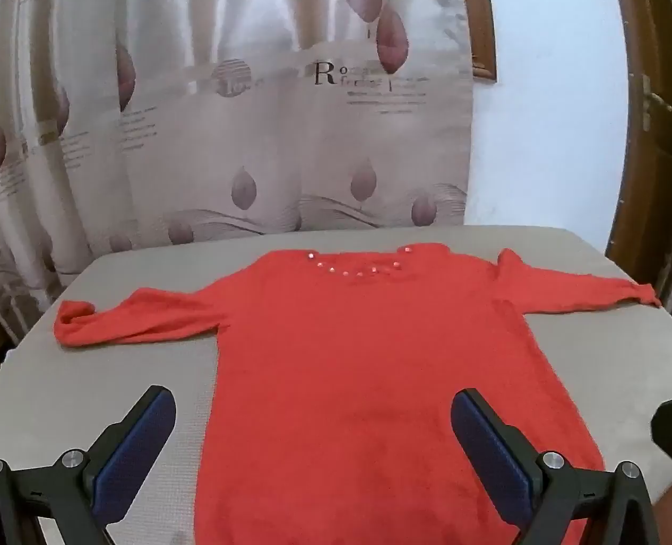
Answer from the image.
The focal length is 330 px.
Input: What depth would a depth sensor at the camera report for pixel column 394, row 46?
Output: 0.473 meters
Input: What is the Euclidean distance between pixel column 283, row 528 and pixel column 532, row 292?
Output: 0.443 meters
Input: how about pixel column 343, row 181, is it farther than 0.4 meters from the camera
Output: yes
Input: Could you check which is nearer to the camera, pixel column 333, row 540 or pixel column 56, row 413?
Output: pixel column 333, row 540
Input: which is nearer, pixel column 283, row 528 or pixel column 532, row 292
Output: pixel column 283, row 528
